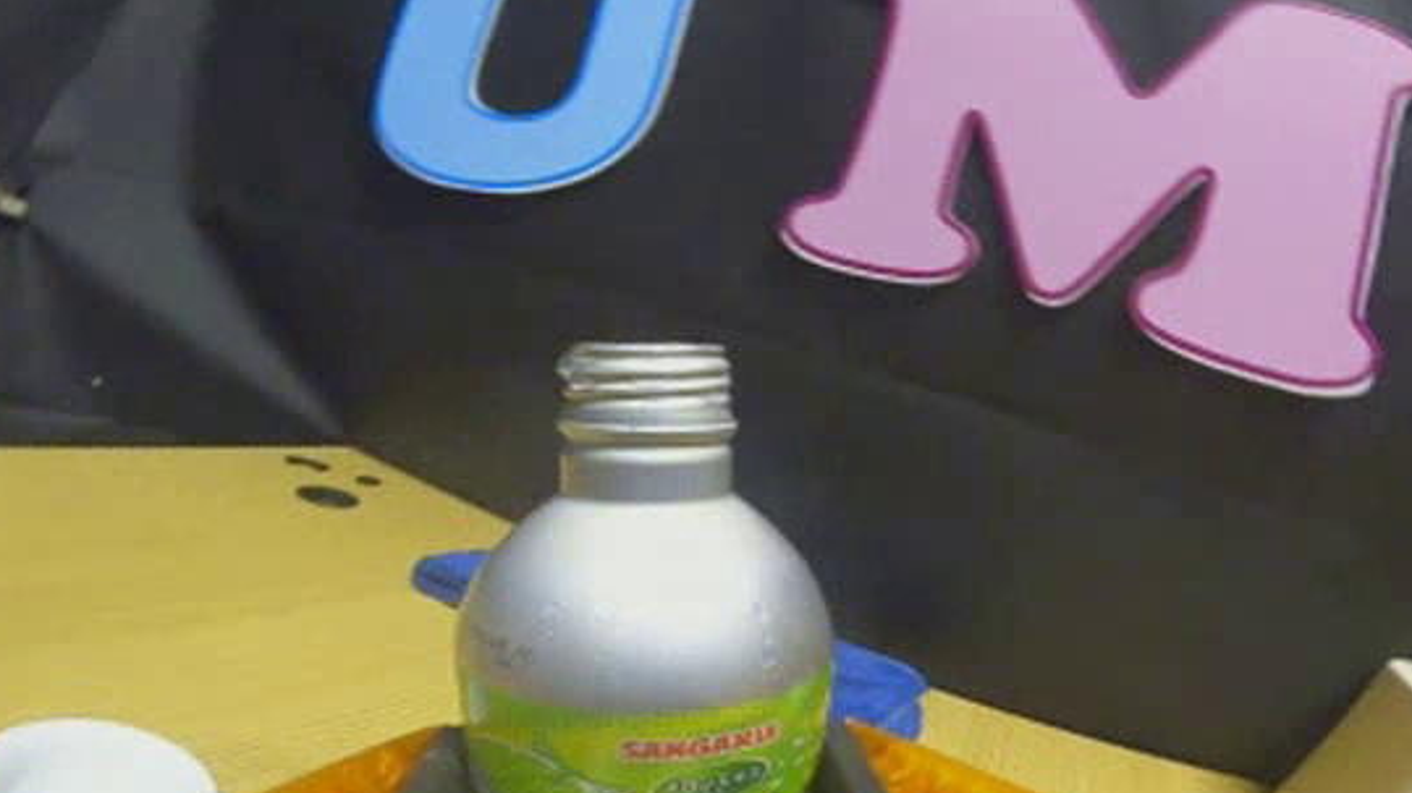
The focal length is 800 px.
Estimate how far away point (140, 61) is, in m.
0.521
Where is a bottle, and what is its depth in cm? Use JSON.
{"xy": [643, 632], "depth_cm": 11.1}
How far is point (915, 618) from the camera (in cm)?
53.8
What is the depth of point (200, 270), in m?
0.684
